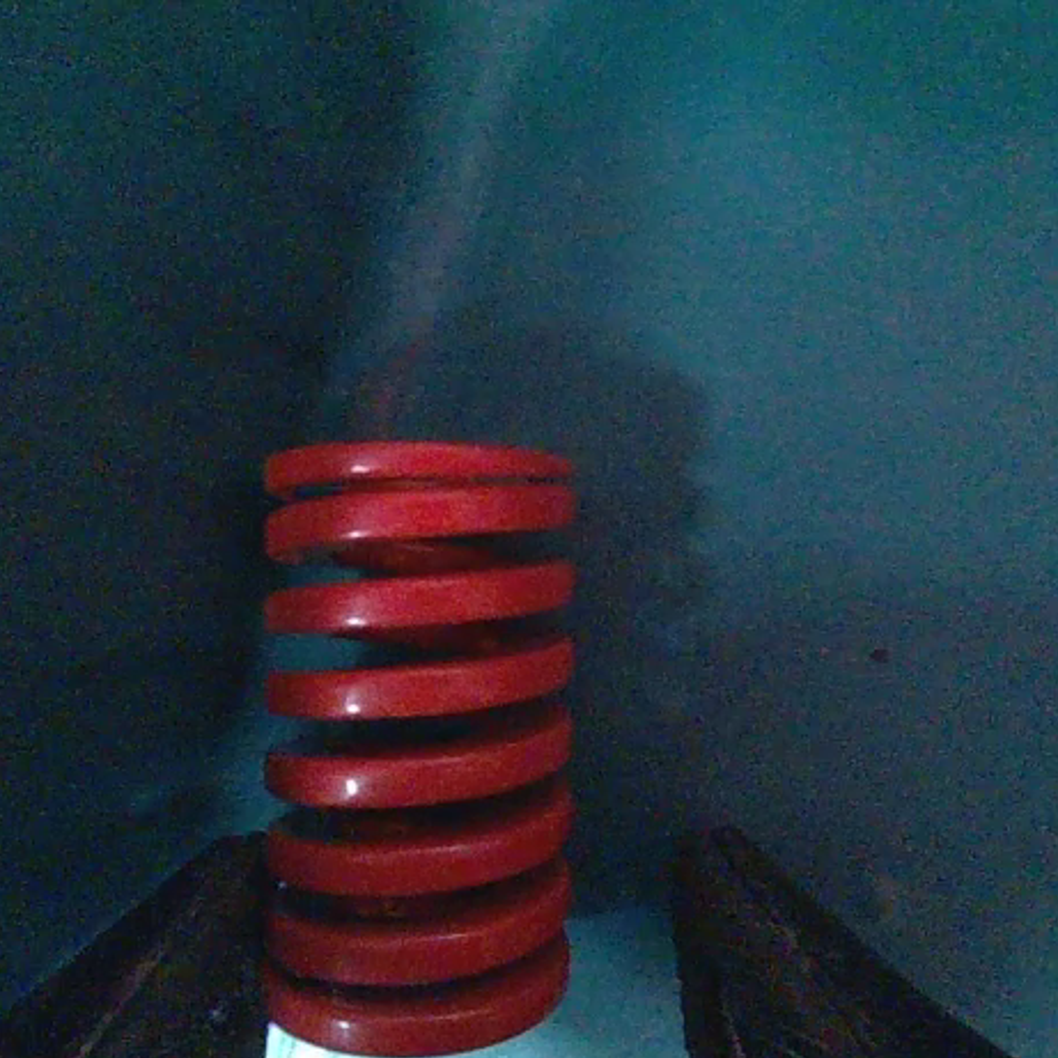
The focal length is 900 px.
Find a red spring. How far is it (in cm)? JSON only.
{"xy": [418, 912], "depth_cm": 7.7}
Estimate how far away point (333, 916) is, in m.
0.078
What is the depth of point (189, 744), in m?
0.089
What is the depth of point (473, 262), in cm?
10.0
